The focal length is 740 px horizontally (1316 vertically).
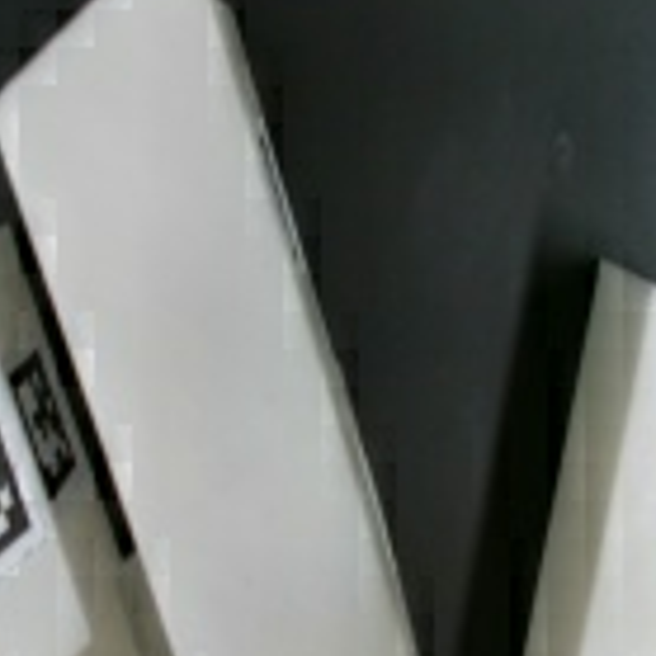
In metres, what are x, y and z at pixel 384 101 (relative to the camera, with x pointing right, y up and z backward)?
(0.015, 0.034, -0.201)

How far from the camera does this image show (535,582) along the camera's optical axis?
0.708 feet

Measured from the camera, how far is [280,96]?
19.9cm

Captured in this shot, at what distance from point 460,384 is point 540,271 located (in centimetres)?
2.8

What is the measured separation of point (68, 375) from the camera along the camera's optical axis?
20.0 cm

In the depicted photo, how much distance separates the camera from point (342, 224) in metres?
0.203

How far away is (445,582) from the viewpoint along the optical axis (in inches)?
8.41

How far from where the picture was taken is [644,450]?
182 millimetres

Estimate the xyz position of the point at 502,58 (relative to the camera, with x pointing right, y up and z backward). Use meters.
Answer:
(0.046, 0.040, -0.202)

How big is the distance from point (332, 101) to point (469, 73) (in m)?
0.036

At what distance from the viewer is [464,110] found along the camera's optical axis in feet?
0.664

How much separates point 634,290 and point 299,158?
0.086 meters

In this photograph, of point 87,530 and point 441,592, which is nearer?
point 87,530

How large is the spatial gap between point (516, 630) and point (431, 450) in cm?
4.0

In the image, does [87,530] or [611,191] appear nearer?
[87,530]

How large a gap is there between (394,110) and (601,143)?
56 millimetres

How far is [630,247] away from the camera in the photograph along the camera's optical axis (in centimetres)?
20.9

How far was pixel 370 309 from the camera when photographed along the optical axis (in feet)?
0.673

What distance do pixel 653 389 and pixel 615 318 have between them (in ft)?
0.054

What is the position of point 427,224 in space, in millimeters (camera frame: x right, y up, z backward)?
(27, 16, -204)
